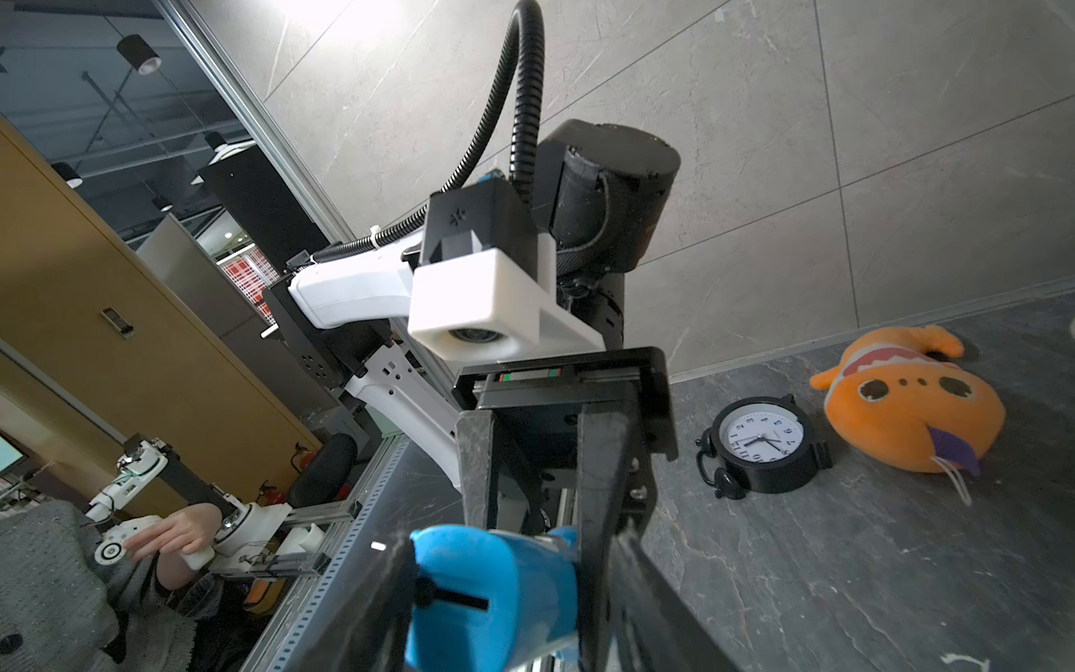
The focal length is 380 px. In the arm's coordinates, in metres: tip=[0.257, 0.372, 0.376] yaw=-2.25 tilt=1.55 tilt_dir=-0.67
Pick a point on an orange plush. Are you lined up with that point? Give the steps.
Orange plush: at (908, 407)
Spot straight below the gripper: (522, 553)
Error right in the image ~ 0.257 m
Error up in the image ~ 0.212 m
Image right, in the arm's axes = (cos(yaw), sin(yaw)) = (cos(-2.25), sin(-2.25)) = (-0.628, -0.778)
Image up, in the arm's axes = (-sin(yaw), cos(yaw)) = (0.778, -0.628)
Move = error right * image right + error up * image up = 0.257 * (-0.628, -0.778) + 0.212 * (0.778, -0.628) = (0.004, -0.333) m
Target = tip + move = (0.257, 0.372) + (0.004, -0.333) = (0.261, 0.039) m
Distance to move = sqrt(0.004**2 + (-0.333)**2) = 0.333 m
Lined up (within 0.02 m)? 0.333 >= 0.02, so no
